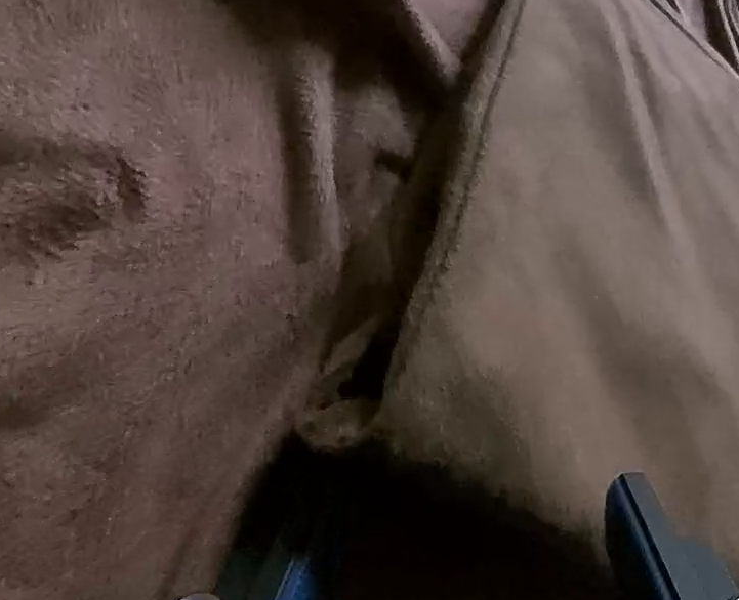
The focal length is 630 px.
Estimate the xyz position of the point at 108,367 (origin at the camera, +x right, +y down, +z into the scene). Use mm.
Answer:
(-49, 12, 110)

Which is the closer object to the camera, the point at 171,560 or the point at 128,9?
the point at 171,560

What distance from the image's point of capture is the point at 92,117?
0.395 feet

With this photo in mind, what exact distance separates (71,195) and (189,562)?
7.3 centimetres

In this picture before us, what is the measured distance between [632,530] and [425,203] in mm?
97

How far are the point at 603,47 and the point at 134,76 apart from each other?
17.4 cm

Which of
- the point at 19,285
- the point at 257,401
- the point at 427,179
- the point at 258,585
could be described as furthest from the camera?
the point at 427,179

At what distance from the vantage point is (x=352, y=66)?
165mm

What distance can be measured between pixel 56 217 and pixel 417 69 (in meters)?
0.114

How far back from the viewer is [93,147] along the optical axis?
119mm

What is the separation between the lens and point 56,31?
0.120 meters

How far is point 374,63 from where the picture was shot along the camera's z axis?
0.170m

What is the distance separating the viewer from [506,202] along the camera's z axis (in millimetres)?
151

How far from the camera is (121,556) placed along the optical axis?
0.331ft

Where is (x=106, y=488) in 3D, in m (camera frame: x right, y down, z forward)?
(-0.048, 0.033, 0.103)

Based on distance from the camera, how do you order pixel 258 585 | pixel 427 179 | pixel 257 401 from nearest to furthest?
pixel 258 585
pixel 257 401
pixel 427 179

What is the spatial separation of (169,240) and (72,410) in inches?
1.54

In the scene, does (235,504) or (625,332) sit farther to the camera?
(625,332)

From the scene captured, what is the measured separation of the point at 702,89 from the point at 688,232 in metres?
0.118

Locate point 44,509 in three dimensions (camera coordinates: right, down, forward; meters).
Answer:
(-0.058, 0.035, 0.096)

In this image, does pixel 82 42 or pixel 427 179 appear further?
pixel 427 179

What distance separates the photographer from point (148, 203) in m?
0.123

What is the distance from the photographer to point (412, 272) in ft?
0.489
